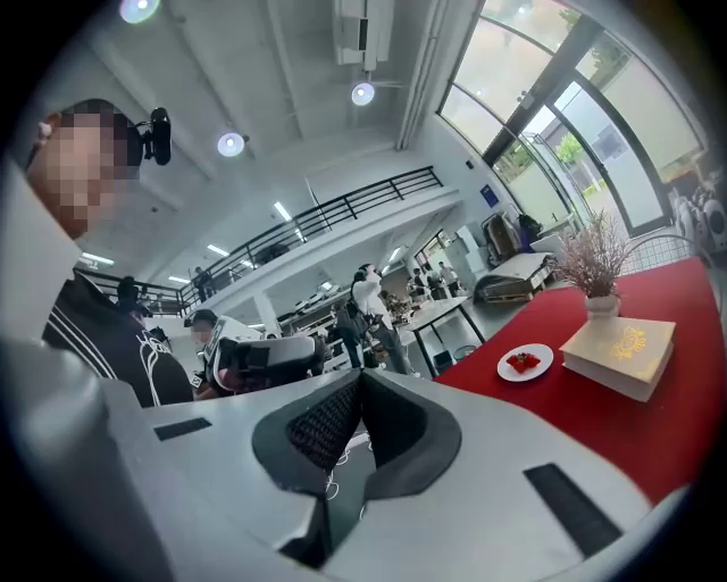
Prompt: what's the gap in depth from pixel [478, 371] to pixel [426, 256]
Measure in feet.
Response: 15.2

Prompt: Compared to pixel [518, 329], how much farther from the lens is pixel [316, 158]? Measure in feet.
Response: 11.3

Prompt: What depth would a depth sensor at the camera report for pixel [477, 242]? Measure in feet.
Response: 12.0

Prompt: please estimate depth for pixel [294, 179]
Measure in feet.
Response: 12.9

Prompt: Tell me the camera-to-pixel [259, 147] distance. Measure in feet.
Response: 11.0

